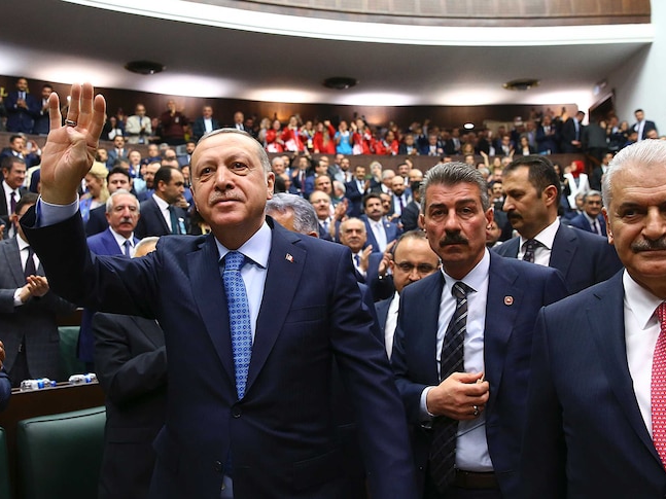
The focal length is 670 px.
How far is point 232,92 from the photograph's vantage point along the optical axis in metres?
13.1

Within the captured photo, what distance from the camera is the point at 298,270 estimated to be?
136 cm

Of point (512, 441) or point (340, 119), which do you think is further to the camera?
point (340, 119)

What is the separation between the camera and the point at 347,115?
14240mm

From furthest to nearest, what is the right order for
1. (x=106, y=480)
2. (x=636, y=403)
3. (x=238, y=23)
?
(x=238, y=23) > (x=106, y=480) > (x=636, y=403)

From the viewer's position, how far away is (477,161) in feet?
39.2

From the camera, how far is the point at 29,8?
28.7 ft

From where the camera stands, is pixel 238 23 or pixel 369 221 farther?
pixel 238 23

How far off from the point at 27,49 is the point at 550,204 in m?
10.0

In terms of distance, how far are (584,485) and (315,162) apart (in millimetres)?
9032

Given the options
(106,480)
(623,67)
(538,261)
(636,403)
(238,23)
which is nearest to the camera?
(636,403)

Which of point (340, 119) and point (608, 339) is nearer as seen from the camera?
point (608, 339)

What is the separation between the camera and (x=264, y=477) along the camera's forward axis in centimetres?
123

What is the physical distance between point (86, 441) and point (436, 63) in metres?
10.9

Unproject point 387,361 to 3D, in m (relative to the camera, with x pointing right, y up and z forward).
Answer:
(0.11, -0.23, 1.39)

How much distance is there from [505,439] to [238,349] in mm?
628

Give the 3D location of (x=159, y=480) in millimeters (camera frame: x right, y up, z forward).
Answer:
(-349, -465, 1320)

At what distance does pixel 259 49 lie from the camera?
35.9ft

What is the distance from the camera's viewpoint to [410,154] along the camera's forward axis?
1222 centimetres

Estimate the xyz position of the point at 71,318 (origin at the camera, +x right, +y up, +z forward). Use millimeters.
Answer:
(-1425, -376, 3556)

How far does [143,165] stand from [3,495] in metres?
6.00

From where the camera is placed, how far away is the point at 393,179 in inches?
294

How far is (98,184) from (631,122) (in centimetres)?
1007
